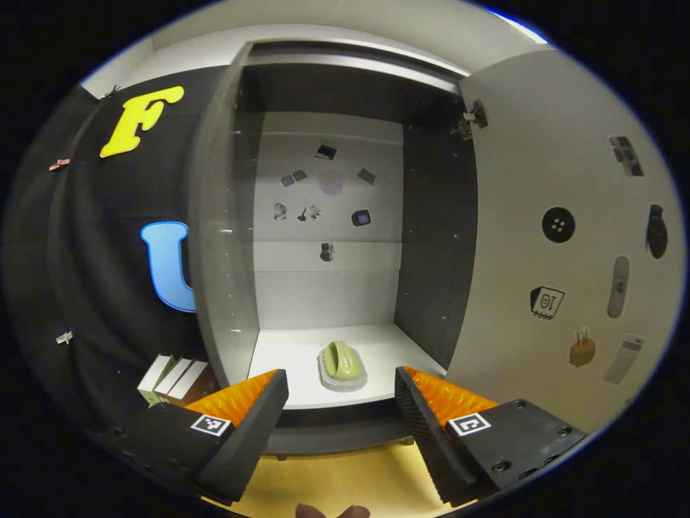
Operator: Where along the depth axis is point (x=507, y=212), counting from the camera (millimeters)?
Robot: Around 241 mm.
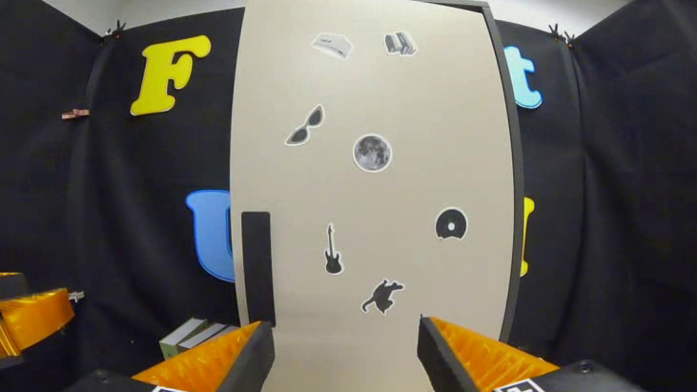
Operator: Where along the depth axis is point (x=178, y=290), counting from the camera (millimeters)?
Robot: Around 705 mm.
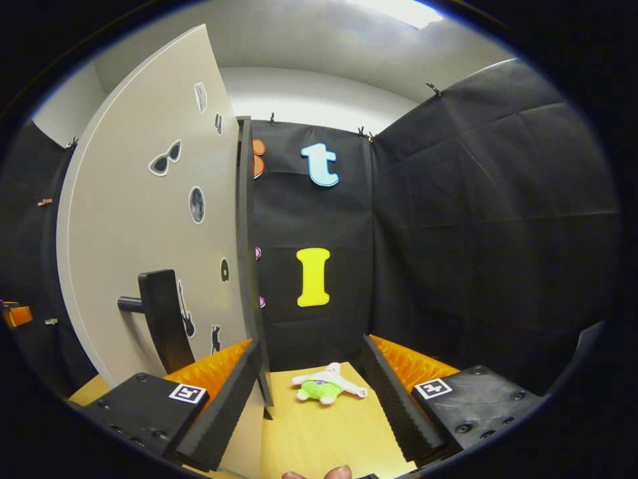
Operator: Where along the depth axis is point (x=371, y=275), counting from the camera (millimeters)?
Robot: Around 1083 mm.
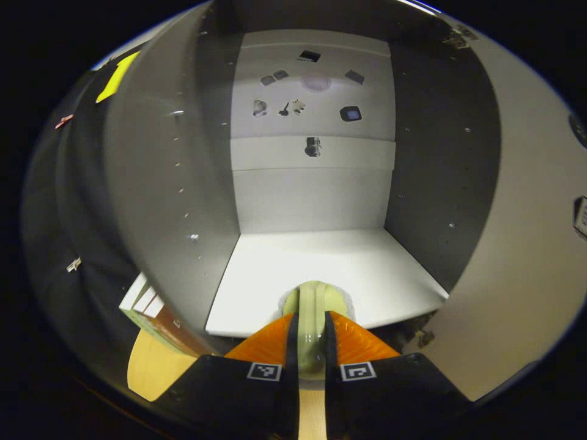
Operator: Where along the depth axis is point (x=411, y=272), counting from the camera (millimeters)?
Robot: Around 282 mm.
